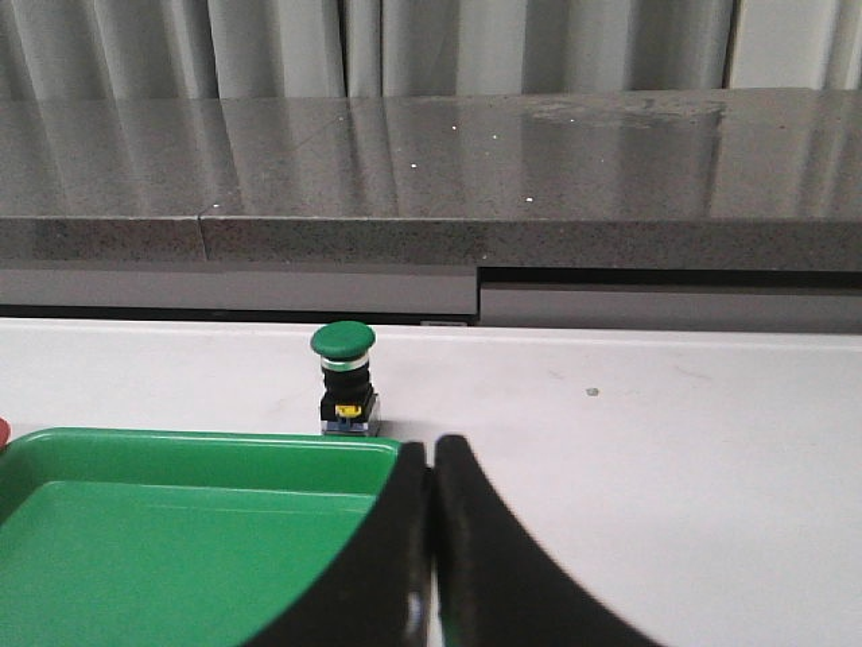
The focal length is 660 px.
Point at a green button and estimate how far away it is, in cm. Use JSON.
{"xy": [342, 340], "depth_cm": 38.7}
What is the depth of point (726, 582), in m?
0.319
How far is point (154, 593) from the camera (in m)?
0.321
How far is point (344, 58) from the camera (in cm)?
103.9
